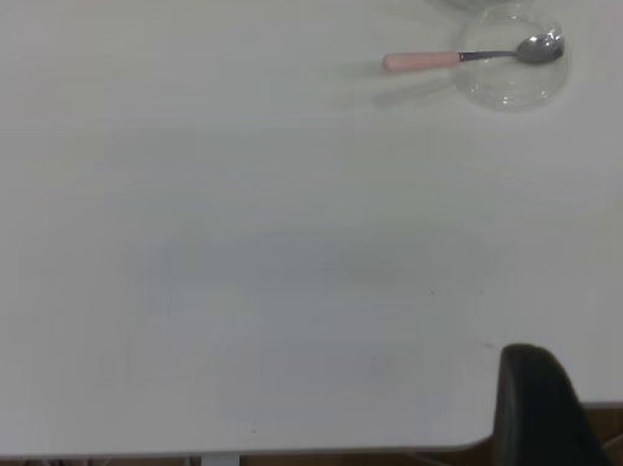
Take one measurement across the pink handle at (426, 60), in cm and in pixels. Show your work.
Actual span ≈ 5.7 cm
Opposite edges: (382, 64), (458, 58)
Span in pixels = √((458 − 382)² + (64 − 58)²) = 76 px
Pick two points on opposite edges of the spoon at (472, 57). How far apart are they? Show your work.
Actual span ≈ 13.5 cm
Opposite edges: (385, 69), (565, 45)
Span in pixels = √((565 − 385)² + (69 − 45)²) = 182 px
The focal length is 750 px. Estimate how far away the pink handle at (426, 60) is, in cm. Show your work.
Depth = focal length × actual span / span in pixels = 750 × 5.7 / 76 = 56.2 cm
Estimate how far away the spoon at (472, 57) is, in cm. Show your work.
Depth = focal length × actual span / span in pixels = 750 × 13.5 / 182 = 55.6 cm
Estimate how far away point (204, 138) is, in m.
0.538
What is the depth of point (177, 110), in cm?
54.7
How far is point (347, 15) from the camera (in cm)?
58.3
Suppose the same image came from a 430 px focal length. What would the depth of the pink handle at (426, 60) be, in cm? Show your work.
Depth = focal length × actual span / span in pixels = 430 × 5.7 / 76 = 32.2 cm
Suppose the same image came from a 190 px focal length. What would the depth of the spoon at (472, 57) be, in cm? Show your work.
Depth = focal length × actual span / span in pixels = 190 × 13.5 / 182 = 14.1 cm
